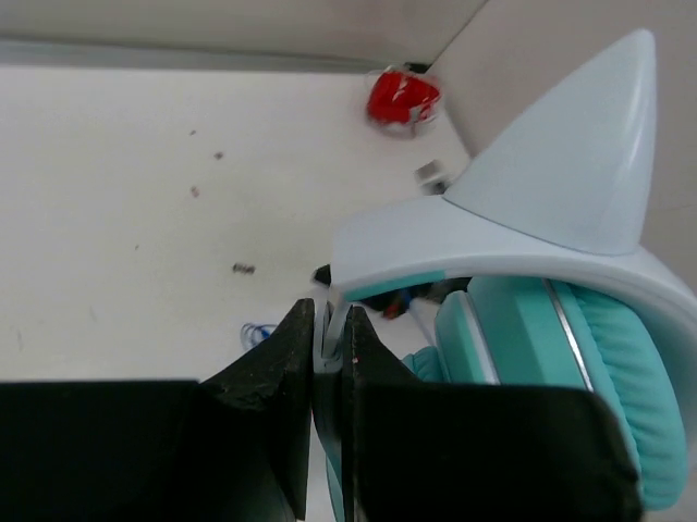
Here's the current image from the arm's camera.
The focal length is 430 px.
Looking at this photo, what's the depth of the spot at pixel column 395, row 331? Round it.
Roughly 25 in.
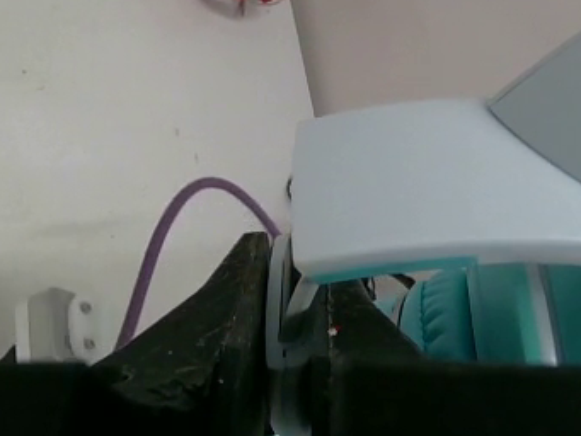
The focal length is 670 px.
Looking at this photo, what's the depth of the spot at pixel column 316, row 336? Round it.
Roughly 4 in.
